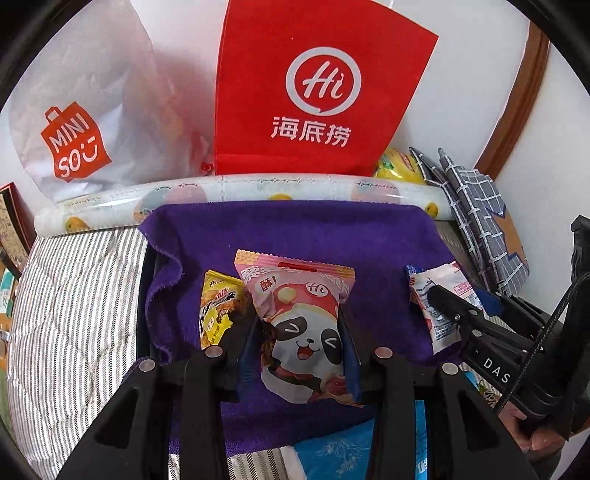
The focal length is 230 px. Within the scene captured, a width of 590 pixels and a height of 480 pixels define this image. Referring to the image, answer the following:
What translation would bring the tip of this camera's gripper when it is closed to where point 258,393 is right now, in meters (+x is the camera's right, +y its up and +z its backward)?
(-0.030, -0.069, -0.010)

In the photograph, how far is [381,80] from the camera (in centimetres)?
19.0

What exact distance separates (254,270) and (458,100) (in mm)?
555

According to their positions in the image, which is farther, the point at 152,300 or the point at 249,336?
the point at 152,300

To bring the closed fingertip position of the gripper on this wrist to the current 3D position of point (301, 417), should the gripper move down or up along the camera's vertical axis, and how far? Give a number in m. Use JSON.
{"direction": "down", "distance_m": 0.088}

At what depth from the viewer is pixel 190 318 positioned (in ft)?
0.538

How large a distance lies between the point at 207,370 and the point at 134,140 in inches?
8.73

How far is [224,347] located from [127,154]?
0.216m

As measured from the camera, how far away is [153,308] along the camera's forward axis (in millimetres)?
139

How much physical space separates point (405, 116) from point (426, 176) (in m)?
0.129

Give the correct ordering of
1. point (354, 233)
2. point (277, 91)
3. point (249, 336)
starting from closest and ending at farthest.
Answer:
point (249, 336), point (277, 91), point (354, 233)

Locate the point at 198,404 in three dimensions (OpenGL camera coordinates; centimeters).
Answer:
(-2.9, -4.3, -4.9)

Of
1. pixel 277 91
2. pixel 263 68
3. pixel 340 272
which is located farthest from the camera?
pixel 277 91

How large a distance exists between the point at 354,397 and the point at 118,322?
197mm

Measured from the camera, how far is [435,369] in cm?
6.8

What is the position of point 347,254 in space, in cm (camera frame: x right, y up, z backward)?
(5.2, -0.4, -24.4)

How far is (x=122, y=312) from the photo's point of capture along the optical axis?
0.153 m

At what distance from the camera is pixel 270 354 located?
88 mm

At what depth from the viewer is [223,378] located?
0.213 feet

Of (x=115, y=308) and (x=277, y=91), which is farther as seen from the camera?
(x=277, y=91)

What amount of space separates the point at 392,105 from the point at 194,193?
247 millimetres

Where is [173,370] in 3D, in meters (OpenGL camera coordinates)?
(-0.048, -0.045, -0.068)

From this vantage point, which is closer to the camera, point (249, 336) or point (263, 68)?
point (249, 336)

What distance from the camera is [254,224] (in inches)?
8.95

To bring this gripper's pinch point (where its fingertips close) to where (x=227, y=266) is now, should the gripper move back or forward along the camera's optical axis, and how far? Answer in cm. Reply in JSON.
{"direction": "forward", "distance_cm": 7.2}

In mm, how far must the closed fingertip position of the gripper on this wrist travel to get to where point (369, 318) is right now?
101

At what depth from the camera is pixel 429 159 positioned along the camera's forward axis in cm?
37.9
